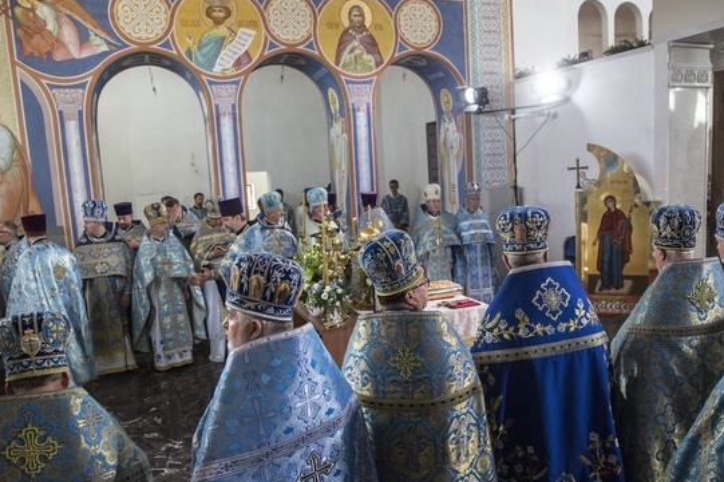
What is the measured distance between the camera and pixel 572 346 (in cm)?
277

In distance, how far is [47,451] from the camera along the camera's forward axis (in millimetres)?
1882

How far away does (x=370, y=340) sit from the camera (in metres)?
2.32

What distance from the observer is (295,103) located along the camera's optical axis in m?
15.9

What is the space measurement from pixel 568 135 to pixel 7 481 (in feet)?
31.8

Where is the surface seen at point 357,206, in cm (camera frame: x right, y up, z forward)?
(-6, 57, 1087)

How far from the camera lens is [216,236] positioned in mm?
8020

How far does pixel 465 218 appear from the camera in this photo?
958 centimetres

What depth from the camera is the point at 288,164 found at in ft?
52.1

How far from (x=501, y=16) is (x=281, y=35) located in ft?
13.1

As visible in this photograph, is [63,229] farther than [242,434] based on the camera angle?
Yes

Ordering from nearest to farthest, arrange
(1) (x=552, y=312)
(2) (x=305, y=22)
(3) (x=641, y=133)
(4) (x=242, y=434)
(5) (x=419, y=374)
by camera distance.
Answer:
(4) (x=242, y=434) → (5) (x=419, y=374) → (1) (x=552, y=312) → (3) (x=641, y=133) → (2) (x=305, y=22)

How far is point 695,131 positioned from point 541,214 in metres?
6.45

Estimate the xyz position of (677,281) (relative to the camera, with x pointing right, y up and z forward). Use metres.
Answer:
(1.43, -0.18, 2.86)

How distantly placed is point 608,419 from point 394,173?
1372 centimetres

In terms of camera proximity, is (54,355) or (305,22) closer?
(54,355)

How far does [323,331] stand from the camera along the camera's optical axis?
16.5 ft

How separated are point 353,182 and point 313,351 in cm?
894

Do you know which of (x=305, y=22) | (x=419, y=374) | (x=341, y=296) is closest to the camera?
(x=419, y=374)

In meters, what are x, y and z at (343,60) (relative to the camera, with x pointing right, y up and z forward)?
(-0.30, 2.92, 10.52)

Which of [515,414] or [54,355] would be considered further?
[515,414]

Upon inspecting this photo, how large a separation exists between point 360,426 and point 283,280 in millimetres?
555

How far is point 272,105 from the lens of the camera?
626 inches
